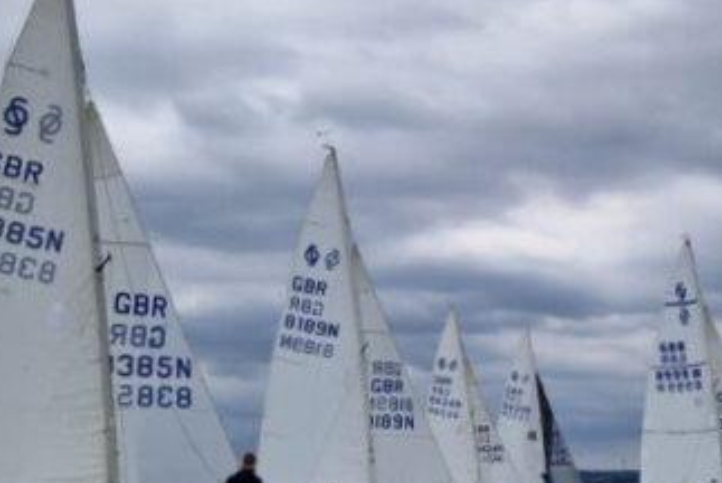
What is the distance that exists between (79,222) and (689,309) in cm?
2645

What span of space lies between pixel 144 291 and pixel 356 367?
10.7 metres

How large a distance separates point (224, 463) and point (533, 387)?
45.8 m

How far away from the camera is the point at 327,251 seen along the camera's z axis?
35.5m

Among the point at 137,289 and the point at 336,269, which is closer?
the point at 137,289

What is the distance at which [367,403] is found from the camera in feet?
115

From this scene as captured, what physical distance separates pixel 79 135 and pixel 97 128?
721mm

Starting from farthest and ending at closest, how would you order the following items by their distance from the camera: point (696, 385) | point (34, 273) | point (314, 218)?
point (696, 385)
point (314, 218)
point (34, 273)

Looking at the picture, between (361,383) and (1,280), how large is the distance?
13.0 m

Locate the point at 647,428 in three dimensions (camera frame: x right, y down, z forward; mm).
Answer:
(9411, 6156, 45369)

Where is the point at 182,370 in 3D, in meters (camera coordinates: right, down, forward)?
(-3.11, 2.27, 24.99)

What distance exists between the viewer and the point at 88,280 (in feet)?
78.8

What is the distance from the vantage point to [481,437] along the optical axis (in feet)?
204

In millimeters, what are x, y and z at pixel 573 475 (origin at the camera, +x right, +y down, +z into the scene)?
(11038, 12181, 71986)

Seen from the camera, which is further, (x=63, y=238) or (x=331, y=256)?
(x=331, y=256)

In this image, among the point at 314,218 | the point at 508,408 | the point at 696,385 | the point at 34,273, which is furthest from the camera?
the point at 508,408

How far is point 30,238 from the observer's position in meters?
23.8

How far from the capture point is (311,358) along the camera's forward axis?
3481 centimetres

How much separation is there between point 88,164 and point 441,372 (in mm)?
34675

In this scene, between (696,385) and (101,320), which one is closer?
(101,320)

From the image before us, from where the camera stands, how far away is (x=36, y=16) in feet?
78.7

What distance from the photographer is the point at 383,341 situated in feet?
121

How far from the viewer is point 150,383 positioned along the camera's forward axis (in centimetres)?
2462
